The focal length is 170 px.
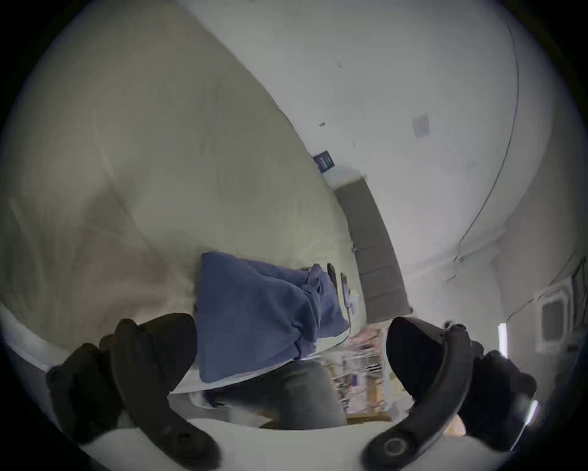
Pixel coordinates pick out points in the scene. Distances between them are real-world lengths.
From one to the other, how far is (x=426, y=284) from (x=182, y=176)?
454.4 centimetres

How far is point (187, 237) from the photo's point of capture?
6.55 inches

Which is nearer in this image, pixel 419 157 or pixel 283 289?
pixel 283 289

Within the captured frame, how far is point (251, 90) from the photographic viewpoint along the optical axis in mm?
496

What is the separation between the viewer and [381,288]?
3.118 ft

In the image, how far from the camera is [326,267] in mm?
622

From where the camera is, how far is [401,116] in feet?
3.08

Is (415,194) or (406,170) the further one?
(415,194)

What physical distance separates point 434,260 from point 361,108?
356.9 centimetres

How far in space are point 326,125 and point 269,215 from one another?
3.407 feet

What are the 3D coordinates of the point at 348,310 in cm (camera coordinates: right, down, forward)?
(24.5, 34.2, 72.6)

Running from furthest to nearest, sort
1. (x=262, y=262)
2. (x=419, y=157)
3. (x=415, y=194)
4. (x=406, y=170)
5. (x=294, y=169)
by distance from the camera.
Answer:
(x=415, y=194) → (x=406, y=170) → (x=419, y=157) → (x=294, y=169) → (x=262, y=262)

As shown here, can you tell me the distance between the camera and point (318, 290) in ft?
1.11

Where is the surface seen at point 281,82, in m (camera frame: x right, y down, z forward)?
(-0.074, -0.901, 0.756)

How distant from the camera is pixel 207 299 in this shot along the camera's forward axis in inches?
5.79

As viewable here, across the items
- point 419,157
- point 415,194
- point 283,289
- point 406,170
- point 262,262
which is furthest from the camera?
point 415,194

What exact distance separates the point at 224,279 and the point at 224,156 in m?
0.21

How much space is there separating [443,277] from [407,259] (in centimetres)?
139.0

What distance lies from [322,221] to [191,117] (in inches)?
23.87

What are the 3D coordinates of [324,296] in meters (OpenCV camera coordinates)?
(0.063, 0.126, 0.346)

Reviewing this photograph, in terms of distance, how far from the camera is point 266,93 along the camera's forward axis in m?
0.70

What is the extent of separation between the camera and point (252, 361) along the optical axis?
0.511 ft

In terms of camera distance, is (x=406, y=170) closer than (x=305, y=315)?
No
